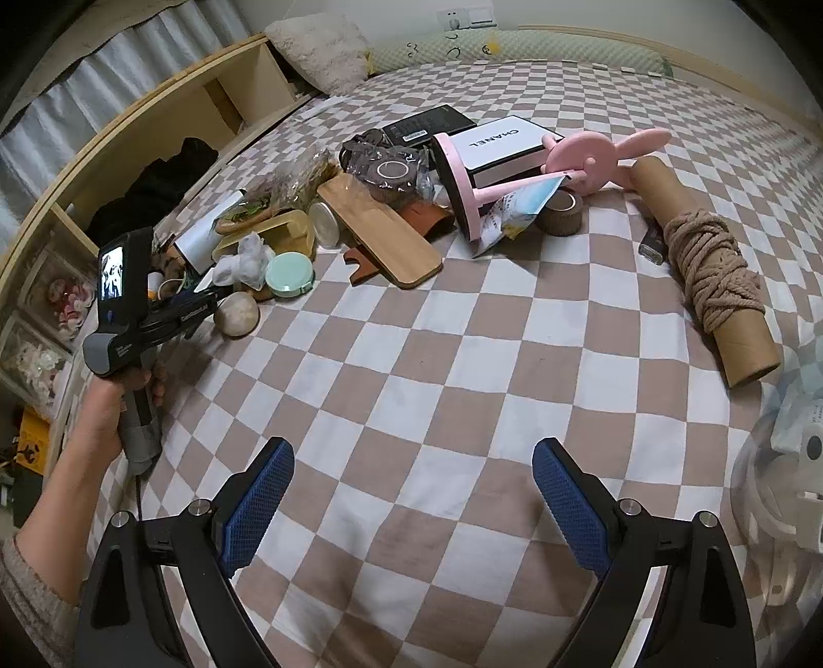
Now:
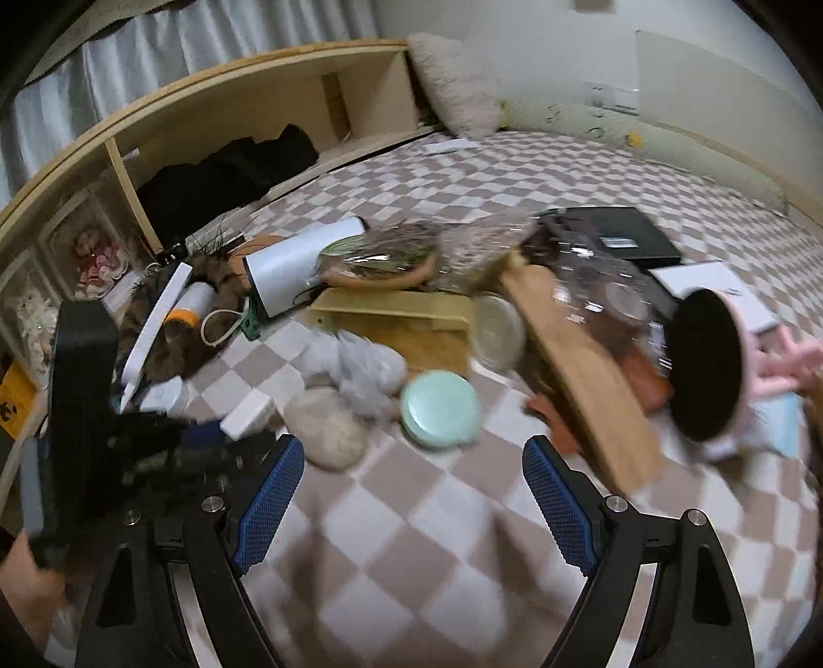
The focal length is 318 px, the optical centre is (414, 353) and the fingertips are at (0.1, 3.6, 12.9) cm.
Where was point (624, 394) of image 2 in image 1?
[401, 226]
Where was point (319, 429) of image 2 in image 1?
[230, 313]
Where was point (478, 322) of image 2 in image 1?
[314, 223]
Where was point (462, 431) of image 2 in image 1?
[301, 282]
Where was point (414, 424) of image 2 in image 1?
[275, 287]
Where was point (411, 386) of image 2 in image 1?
[269, 264]
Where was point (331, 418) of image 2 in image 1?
[235, 304]
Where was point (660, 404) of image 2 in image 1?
[440, 225]
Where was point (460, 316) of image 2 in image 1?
[292, 221]
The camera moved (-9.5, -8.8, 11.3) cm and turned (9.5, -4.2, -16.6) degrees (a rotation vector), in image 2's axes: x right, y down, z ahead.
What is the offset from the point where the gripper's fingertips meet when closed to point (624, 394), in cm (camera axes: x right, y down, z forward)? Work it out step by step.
Match in image 1: (401, 226)
Lens distortion: too large to triangulate
Depth ≈ 16.2 cm
Right of the camera ≈ 12.8 cm
Down from the camera ≈ 2.5 cm
Offset = (right, down, depth) − fingertips = (12.8, 2.5, 16.2) − (0.1, 3.6, 12.9) = (12.7, -1.1, 3.3) cm
Between the fingers? no
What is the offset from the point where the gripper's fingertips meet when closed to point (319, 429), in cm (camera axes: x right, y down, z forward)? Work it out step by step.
Match in image 1: (230, 313)
Lens distortion: too large to triangulate
Depth ≈ 18.6 cm
Right of the camera ≈ -5.8 cm
Down from the camera ≈ 4.7 cm
Offset = (right, down, depth) − fingertips = (-5.8, 4.7, 18.6) − (0.1, 3.6, 12.9) = (-5.9, 1.1, 5.7) cm
Between the fingers? no
